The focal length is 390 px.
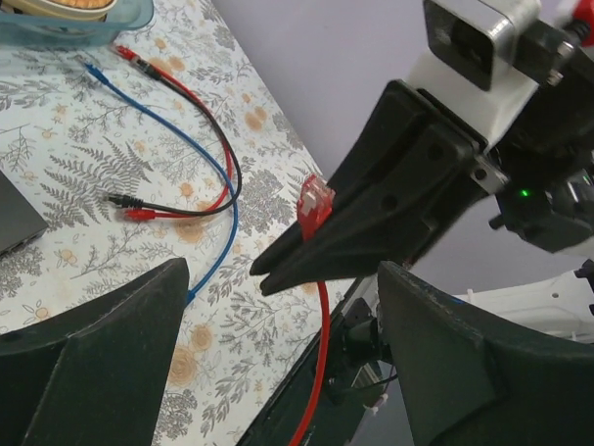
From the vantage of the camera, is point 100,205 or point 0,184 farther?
point 100,205

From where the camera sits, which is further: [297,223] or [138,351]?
[297,223]

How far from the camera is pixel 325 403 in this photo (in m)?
0.538

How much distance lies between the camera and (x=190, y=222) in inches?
19.70

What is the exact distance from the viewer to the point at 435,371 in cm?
9.2

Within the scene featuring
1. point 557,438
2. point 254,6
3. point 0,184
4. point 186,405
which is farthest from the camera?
point 254,6

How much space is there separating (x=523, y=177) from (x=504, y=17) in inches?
5.01

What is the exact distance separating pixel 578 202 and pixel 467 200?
101mm

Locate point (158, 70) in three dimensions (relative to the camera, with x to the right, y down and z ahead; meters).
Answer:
(-0.207, -0.228, 0.563)

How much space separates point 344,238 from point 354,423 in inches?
18.33

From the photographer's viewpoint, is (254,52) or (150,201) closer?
(150,201)

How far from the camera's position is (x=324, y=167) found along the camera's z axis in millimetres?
831

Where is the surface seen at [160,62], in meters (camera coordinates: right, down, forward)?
(-0.212, -0.249, 0.587)

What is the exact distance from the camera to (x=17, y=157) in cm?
37.5

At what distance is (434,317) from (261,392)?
0.427 m

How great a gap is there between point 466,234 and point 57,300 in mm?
698

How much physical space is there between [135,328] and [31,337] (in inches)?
1.11

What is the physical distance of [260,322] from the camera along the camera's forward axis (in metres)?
0.516

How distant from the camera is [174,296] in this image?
0.432ft

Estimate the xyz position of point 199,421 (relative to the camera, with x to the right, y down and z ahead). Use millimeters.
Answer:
(-103, 209, 399)

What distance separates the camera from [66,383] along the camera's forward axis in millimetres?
67

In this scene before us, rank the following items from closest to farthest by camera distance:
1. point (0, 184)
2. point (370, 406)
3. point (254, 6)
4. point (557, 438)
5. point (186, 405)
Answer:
point (557, 438), point (0, 184), point (186, 405), point (370, 406), point (254, 6)

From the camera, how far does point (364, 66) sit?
0.726 meters
